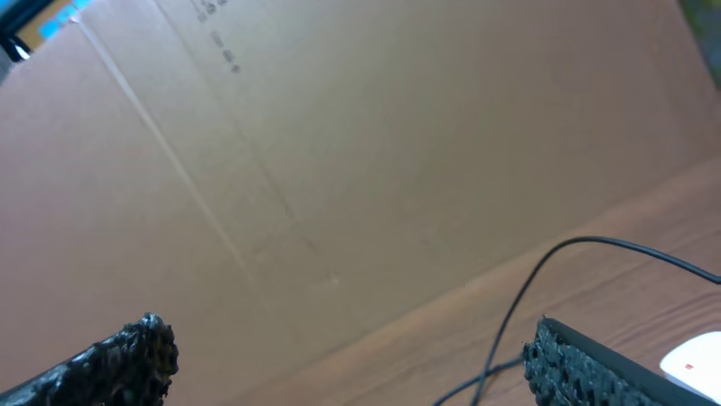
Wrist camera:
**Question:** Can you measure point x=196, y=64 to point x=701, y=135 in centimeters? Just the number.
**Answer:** 81.1

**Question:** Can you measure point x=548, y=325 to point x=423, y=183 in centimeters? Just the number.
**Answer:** 52.6

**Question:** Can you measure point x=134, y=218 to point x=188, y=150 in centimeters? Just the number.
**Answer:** 17.5

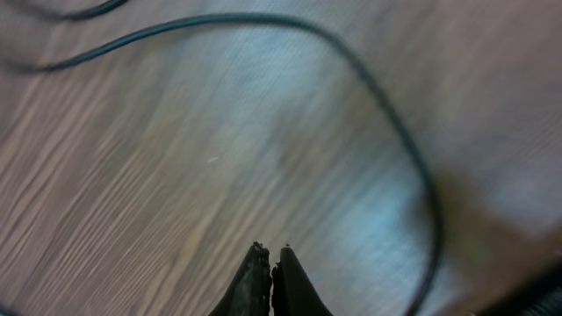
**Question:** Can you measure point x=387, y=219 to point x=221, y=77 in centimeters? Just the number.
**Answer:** 15.6

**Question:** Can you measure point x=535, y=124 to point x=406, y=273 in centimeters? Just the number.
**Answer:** 13.4

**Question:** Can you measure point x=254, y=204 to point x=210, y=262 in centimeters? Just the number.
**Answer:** 6.6

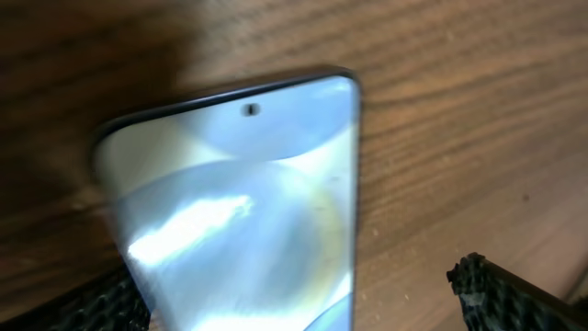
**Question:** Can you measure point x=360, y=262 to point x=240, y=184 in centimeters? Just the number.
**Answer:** 7.9

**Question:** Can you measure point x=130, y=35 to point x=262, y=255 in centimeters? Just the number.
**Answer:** 7.1

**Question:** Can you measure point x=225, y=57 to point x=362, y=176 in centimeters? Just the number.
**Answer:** 6.6

